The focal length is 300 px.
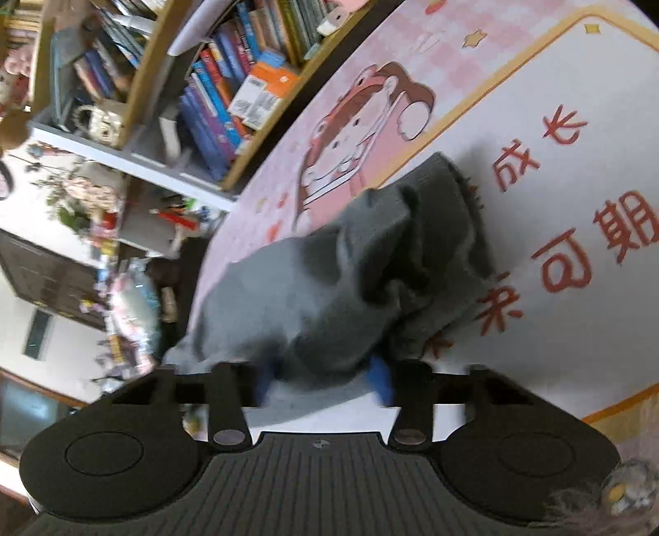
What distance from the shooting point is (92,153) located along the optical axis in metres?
0.533

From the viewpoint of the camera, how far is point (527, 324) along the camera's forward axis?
0.105 m

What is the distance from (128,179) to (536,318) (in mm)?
890

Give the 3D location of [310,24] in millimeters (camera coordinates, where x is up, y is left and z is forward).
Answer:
(449, 14, 419)

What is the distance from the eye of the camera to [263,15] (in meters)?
0.405

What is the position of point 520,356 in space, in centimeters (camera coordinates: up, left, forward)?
(-3.4, -8.3, 10.3)

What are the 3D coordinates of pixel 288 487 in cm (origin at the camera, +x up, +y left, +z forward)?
(-3.6, 0.5, 4.3)

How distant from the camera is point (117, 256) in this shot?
0.987 meters

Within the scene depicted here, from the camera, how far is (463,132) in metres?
0.166

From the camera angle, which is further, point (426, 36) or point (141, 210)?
point (141, 210)

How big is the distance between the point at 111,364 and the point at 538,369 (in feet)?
9.718

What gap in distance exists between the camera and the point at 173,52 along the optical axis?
14.50 inches

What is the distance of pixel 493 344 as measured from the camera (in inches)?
4.59

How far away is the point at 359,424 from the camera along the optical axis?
0.553 feet

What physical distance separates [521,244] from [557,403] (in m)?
0.071

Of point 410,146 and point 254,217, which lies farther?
point 254,217

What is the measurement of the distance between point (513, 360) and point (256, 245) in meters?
0.383

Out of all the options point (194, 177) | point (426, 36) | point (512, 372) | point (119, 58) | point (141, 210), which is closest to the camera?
point (512, 372)

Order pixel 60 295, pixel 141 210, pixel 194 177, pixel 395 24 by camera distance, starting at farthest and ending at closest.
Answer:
pixel 60 295, pixel 141 210, pixel 194 177, pixel 395 24

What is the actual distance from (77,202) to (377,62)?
1350 millimetres

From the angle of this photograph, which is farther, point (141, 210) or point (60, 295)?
point (60, 295)

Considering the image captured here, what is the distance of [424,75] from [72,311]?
112.99 inches

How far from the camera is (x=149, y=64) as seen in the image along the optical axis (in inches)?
16.48
